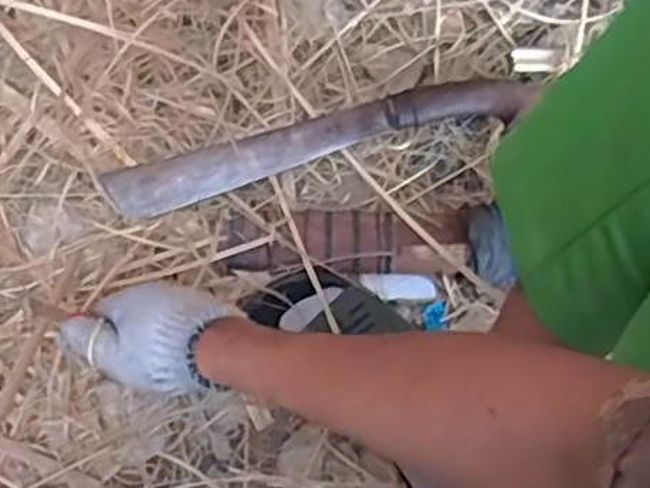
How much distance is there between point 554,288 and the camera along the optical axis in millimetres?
533

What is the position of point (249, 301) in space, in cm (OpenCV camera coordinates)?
(-6.9, 5.1, 71.2)

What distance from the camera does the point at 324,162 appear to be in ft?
2.466

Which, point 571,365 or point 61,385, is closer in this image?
point 571,365

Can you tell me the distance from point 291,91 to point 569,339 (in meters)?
0.344

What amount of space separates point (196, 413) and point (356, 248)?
8.26 inches

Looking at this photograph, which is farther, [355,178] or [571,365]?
[355,178]

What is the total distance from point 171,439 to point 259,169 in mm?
258

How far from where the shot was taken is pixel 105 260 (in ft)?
2.328

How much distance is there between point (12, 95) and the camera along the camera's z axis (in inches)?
28.31

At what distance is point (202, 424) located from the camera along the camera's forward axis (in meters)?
0.723

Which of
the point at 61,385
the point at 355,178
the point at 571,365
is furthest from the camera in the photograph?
the point at 355,178

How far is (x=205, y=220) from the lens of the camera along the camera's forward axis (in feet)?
2.390

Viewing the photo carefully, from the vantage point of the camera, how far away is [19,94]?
72.1 cm

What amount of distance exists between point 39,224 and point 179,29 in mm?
226

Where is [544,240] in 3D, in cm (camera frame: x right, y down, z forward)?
(14.2, -0.2, 53.1)

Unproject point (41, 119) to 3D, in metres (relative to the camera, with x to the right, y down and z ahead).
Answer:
(-0.257, -0.113, 0.708)

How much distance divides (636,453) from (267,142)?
1.586 feet

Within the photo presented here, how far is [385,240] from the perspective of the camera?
732 millimetres

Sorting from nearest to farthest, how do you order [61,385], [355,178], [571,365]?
1. [571,365]
2. [61,385]
3. [355,178]

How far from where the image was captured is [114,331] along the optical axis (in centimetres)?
57.9

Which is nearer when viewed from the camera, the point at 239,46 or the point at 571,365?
the point at 571,365

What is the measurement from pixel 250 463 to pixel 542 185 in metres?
0.362
